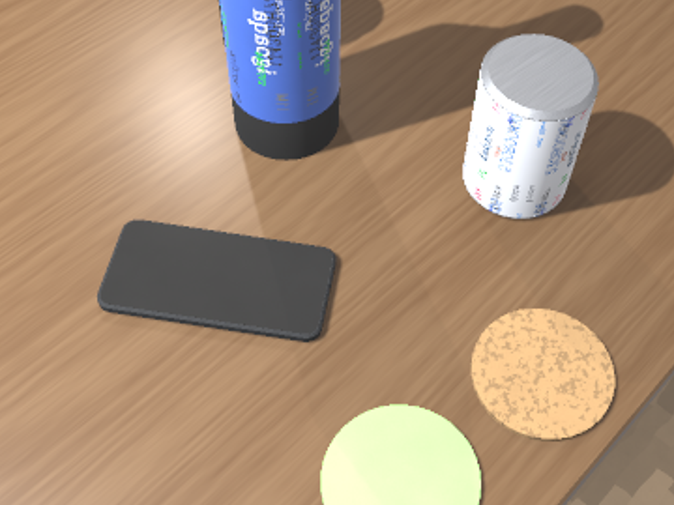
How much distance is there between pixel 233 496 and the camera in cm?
55.8

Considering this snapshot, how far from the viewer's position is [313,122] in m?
0.666

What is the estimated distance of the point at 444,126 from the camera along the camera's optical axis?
0.710m

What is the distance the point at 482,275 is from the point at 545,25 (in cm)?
25.0

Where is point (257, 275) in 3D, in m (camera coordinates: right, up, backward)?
(-0.050, -0.015, -0.629)

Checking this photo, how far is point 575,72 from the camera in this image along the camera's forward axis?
0.591 m

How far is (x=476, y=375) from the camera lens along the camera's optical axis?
0.595 meters

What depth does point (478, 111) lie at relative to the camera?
0.611 m

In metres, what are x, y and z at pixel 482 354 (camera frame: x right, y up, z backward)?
(0.091, -0.063, -0.602)

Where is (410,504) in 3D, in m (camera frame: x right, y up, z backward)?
(0.042, -0.141, -0.551)

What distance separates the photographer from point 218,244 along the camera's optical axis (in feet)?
2.107

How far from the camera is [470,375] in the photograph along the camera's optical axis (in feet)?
1.966

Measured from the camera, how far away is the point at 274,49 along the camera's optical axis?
60.0 centimetres
